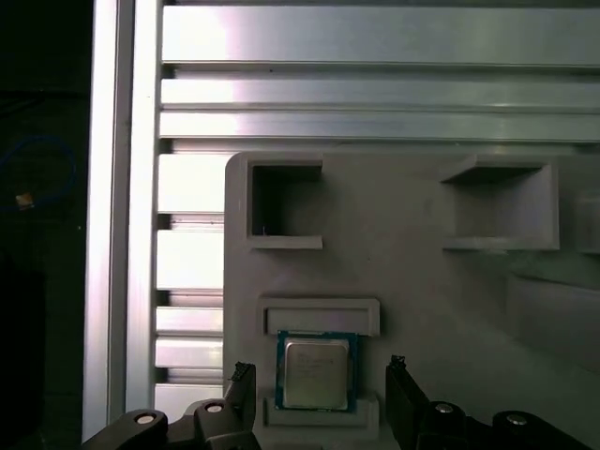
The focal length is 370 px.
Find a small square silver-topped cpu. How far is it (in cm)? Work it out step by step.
Position in the image: (317, 370)
Endpoints: (314, 407), (317, 339)
Size in the image = √((317 − 314)² + (407 − 339)²) = 68 px
True size ≈ 3.1 cm
Distance from the camera = focal length × true size ÷ size in the image = 370 × 3.1 ÷ 68 = 16.9 cm
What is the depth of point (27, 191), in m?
1.059
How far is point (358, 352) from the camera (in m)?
0.179
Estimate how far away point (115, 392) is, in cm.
19.3
